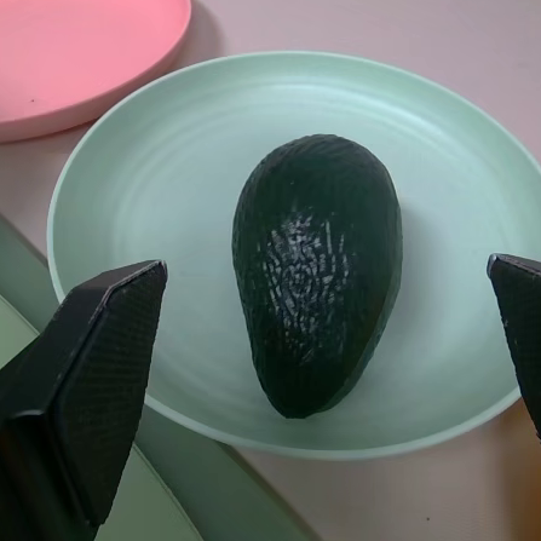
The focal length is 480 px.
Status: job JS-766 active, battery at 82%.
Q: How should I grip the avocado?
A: Close the fingers gently around its sides, near the wider end, so it isn't squashed and doesn't slip.
Q: What is the longest dimension of the avocado near [317, 269]?
A: About 9.1 cm.
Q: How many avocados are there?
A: There is one avocado.
Q: What's the minimum gripper opening that fits around the avocado near [317, 269]?
A: About 5.1 cm.
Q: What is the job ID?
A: The job ID is JS-766.
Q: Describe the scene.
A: A dark green, avocado-shaped object with a wrinkled, shiny skin rests on a pale green plate between two black gripper fingers. Part of a pink plate shows at the upper left, and other green surfaces are at the lower left. Everything sits on a light-coloured surface.
